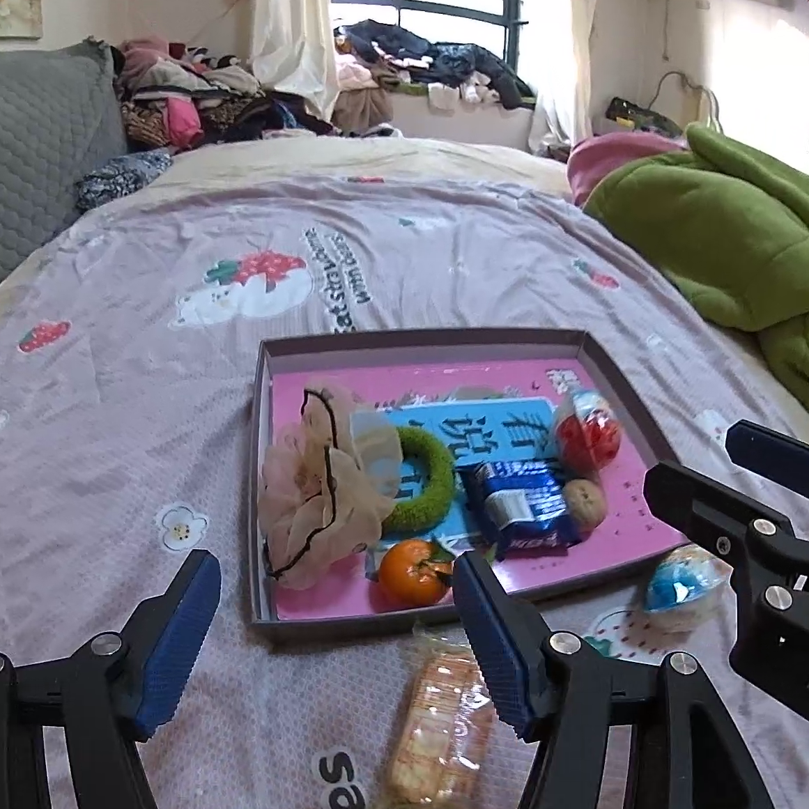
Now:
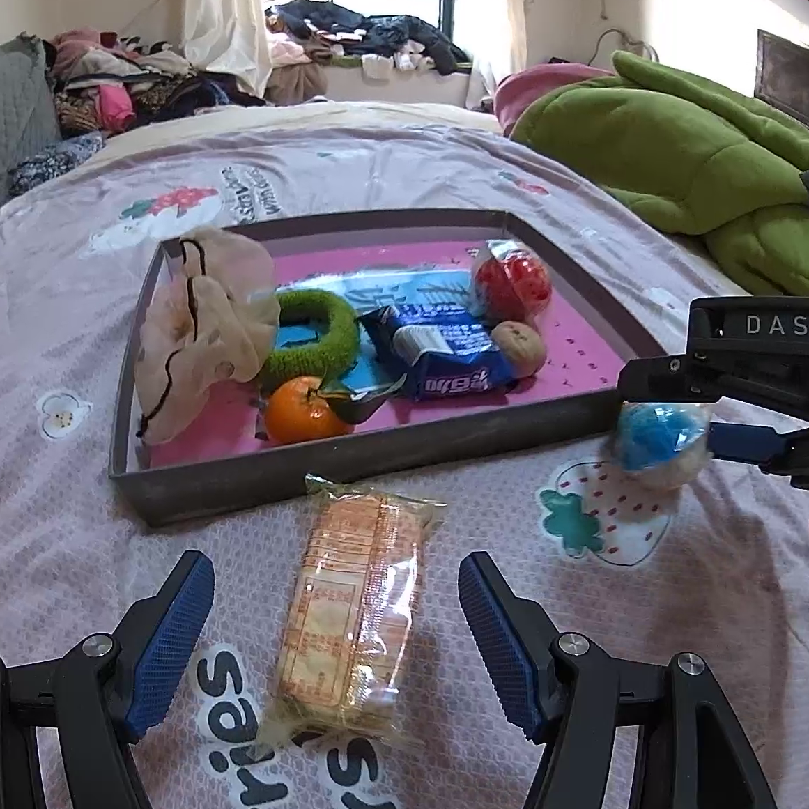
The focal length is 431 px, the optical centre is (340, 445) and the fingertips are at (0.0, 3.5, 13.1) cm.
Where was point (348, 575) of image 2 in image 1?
[445, 715]
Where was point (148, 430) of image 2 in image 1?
[282, 578]
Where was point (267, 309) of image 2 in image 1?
[391, 483]
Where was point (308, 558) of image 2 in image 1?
[416, 699]
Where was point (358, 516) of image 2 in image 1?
[454, 671]
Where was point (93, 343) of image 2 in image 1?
[201, 451]
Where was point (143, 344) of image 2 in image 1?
[266, 481]
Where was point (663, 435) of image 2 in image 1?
[673, 589]
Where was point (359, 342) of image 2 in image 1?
[455, 490]
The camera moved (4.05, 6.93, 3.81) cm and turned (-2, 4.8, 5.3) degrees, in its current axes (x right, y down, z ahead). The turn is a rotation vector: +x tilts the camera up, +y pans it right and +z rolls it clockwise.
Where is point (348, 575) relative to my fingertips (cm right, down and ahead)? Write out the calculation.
Match in image 1: (445, 715)
Lens distortion: too large to triangulate
Depth by eye ≈ 12.9 cm
Right of the camera = (x - centre x) · depth / focal length = (348 - 340) · 12.9 / 431 = 0.2 cm
Down from the camera = (y - centre y) · depth / focal length = (575 - 445) · 12.9 / 431 = 3.9 cm
Offset = (right, down, depth) - fingertips = (0.2, 3.9, 12.9) - (0.0, 3.5, 13.1) = (0.2, 0.4, -0.2) cm
Between the fingers? yes
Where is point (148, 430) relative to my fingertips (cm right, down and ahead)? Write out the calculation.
Match in image 1: (282, 578)
Lens distortion: small
Corrected for the turn = (282, 578) rotated by (2, -4.8, -5.3) degrees = (258, 570)
Parallax in y = 570 - 430 = 140 px
Pixels from centre = 570 - 445 = 125 px
Depth = (focal length · move down - pixels from centre · move ahead) / parallax = (431 · 6.93 - 125 · 3.81) / 140 = (2986.83 - 476.25) / 140 = 2510.58 / 140 = 17.9 cm
Right of the camera ≈ -8.6 cm
Down from the camera ≈ -0.6 cm
Offset = (right, down, depth) - fingertips = (-8.6, -0.6, 17.9) - (0.0, 3.5, 13.1) = (-8.6, -4.1, 4.8) cm
Between the fingers? no
